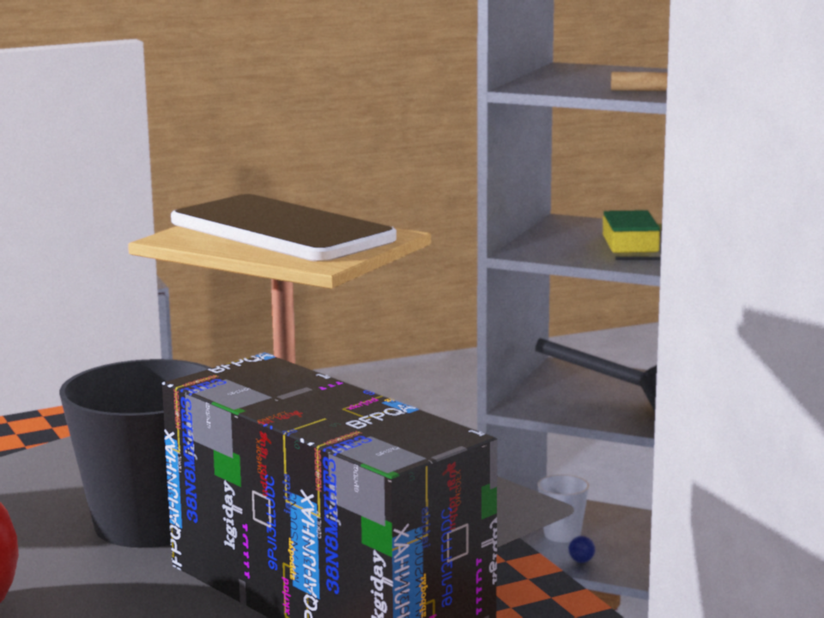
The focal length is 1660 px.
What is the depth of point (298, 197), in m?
3.879
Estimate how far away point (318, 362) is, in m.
4.016
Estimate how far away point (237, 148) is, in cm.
379.1
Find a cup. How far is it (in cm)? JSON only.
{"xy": [124, 446], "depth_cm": 87.2}
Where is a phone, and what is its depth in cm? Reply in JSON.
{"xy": [284, 227], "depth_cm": 101.0}
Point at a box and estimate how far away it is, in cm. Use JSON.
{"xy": [327, 496], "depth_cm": 76.4}
